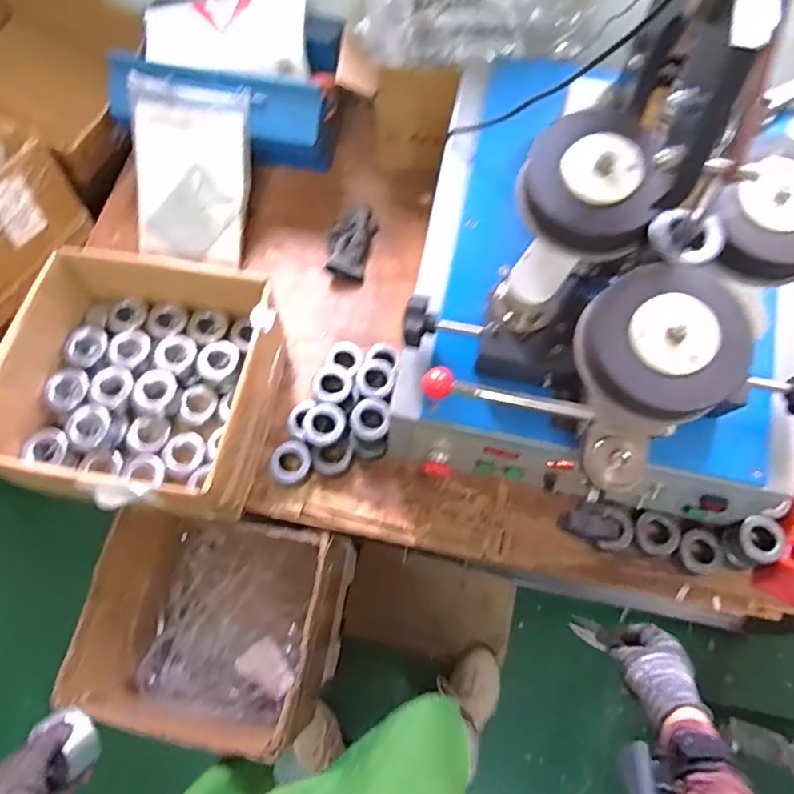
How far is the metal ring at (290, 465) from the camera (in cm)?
84.4
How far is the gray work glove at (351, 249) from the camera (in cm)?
101.0
